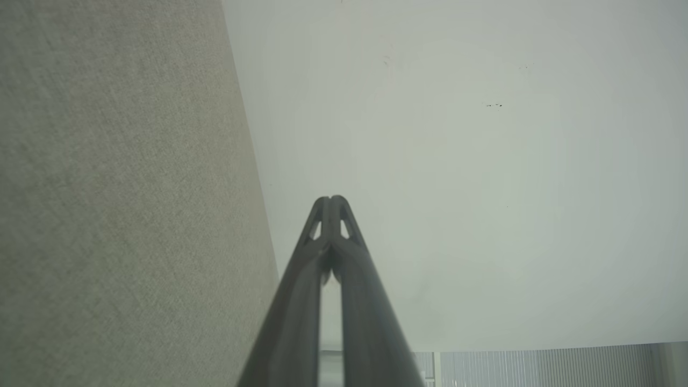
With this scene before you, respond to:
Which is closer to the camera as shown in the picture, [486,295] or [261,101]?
[261,101]

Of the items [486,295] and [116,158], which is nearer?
[116,158]

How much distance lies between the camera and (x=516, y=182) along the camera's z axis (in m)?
0.703

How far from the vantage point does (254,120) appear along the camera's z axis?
600 mm

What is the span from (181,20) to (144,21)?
0.160 feet

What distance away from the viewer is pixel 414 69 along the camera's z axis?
1.808ft

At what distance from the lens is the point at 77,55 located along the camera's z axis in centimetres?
13.0

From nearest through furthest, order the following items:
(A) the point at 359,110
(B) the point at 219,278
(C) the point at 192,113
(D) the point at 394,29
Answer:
(C) the point at 192,113
(B) the point at 219,278
(D) the point at 394,29
(A) the point at 359,110

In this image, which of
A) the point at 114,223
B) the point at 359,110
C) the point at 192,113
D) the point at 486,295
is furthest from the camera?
the point at 486,295

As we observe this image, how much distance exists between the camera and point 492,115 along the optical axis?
0.607m

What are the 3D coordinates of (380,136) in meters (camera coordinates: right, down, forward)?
(0.093, -0.117, 0.629)

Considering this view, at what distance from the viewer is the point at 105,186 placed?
14.8cm

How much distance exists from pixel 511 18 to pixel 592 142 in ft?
1.304

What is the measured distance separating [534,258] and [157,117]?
1077 millimetres

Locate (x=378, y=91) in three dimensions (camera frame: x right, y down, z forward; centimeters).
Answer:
(8.0, -20.5, 57.2)

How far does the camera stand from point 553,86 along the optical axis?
0.569 m

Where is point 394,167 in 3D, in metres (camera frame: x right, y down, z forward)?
(0.136, -0.045, 0.676)

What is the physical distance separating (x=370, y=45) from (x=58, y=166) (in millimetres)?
523

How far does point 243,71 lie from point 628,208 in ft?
3.601

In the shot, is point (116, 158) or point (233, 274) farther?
point (233, 274)

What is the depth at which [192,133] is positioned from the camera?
0.770 ft

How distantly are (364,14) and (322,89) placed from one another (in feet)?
0.540

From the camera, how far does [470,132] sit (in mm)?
628
